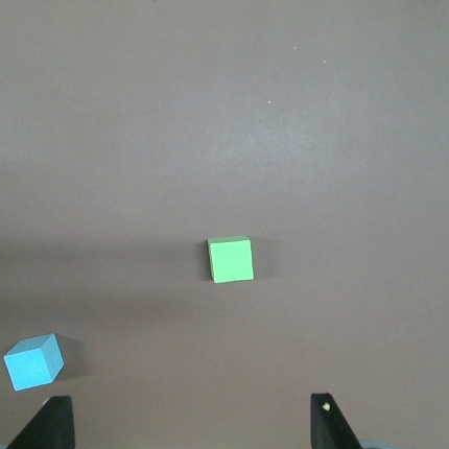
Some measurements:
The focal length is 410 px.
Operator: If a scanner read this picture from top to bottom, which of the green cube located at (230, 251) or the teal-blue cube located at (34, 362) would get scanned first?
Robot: the green cube
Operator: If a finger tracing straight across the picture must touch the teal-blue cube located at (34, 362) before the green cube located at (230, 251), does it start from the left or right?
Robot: left
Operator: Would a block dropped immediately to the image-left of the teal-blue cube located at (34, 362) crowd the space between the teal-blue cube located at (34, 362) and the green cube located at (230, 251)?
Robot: no
